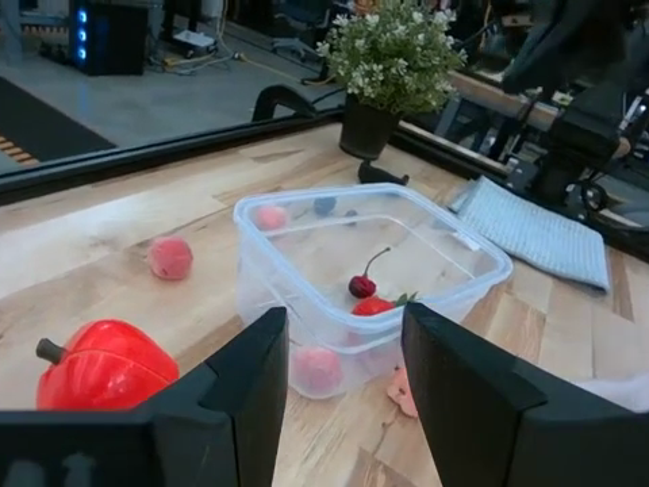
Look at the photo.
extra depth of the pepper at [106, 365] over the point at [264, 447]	0.11m
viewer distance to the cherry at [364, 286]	0.36m
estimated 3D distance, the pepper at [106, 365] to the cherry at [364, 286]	0.21m
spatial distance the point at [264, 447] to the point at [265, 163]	0.48m
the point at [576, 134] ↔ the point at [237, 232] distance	0.50m
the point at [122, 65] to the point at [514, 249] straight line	3.44m
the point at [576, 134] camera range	0.62m
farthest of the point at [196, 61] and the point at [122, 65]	the point at [196, 61]
